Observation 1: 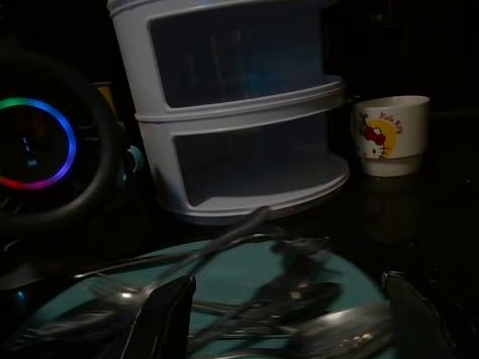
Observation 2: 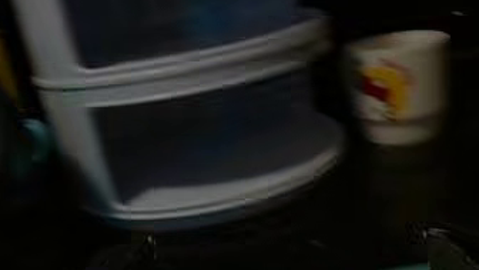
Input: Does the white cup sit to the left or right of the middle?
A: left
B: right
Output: B
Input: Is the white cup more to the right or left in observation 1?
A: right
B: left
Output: A
